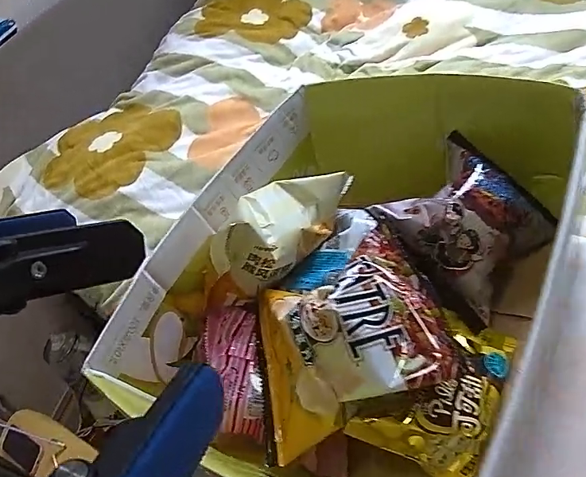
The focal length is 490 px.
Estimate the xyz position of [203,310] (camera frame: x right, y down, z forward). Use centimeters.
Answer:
(-7.0, 5.4, 37.3)

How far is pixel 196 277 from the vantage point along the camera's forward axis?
1.202ft

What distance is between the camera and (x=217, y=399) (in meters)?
0.116

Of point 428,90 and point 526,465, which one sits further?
point 428,90

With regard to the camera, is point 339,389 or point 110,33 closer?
point 339,389

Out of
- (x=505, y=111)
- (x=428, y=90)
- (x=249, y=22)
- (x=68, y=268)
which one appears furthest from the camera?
(x=249, y=22)

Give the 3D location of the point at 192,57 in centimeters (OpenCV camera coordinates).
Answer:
(-25.9, -42.4, 111.0)

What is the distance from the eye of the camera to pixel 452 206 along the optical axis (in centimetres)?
30.5

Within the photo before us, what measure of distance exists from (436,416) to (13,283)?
221 millimetres

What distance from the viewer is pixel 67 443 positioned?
0.852 meters

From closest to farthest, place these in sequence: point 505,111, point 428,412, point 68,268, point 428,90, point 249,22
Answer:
point 68,268 < point 428,412 < point 505,111 < point 428,90 < point 249,22

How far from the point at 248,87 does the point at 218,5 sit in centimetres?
36.2

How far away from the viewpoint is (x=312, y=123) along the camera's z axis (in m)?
0.435

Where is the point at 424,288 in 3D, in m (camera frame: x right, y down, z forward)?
(0.075, 0.029, 0.272)

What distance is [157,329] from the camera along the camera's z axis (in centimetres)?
34.3

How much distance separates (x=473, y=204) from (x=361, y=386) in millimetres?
144

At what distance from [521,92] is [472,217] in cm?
10.5

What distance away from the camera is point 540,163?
1.100ft

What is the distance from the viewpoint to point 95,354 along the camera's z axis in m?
0.301

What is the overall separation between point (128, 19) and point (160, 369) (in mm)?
1178

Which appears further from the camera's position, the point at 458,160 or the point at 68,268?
the point at 458,160

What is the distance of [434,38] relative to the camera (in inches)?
38.84

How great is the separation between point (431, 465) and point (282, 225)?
0.594 feet
